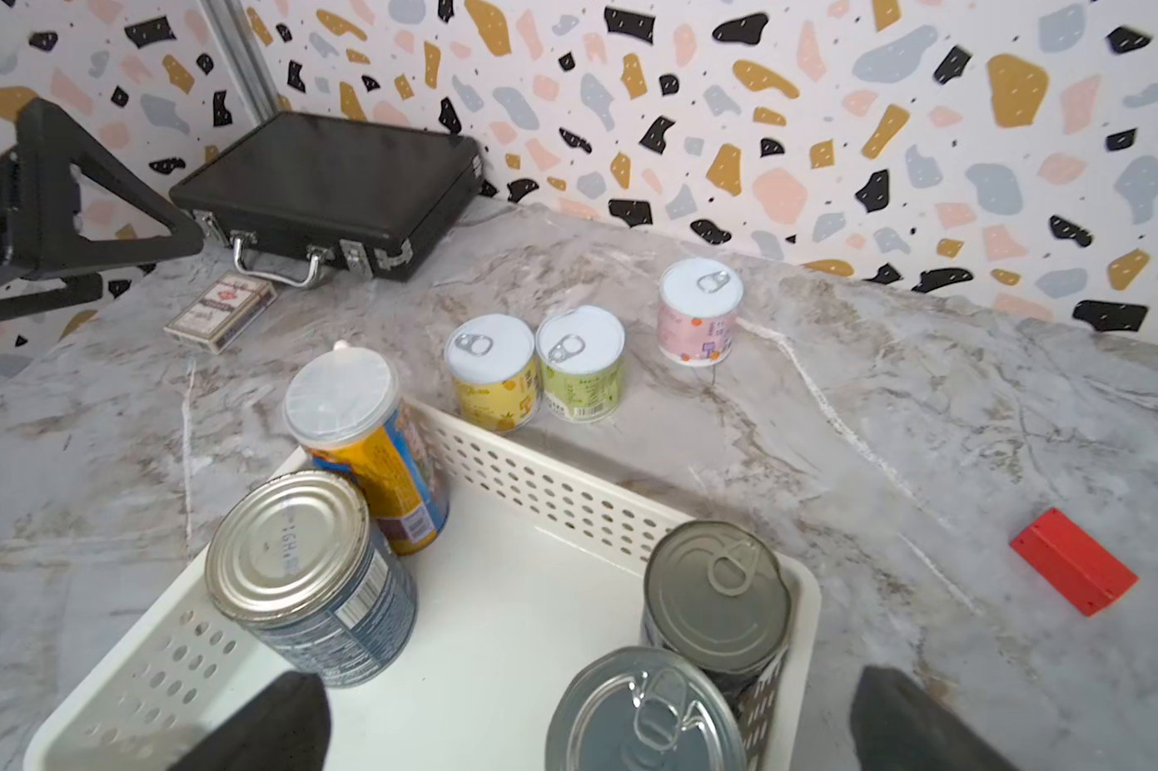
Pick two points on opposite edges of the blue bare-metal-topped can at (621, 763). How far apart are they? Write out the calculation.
Physical size ≈ 8.5 cm
Edge pixels: (545, 763), (747, 763)
Size in pixels = 747 − 545 = 202 px
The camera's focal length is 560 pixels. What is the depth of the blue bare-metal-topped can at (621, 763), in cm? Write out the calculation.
Depth = focal length × physical size / size in pixels = 560 × 8.5 / 202 = 23.6 cm
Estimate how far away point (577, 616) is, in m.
0.38
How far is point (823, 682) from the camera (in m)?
0.36
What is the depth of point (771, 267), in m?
0.62
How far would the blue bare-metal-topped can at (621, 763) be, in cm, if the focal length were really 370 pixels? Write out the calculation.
Depth = focal length × physical size / size in pixels = 370 × 8.5 / 202 = 15.6 cm
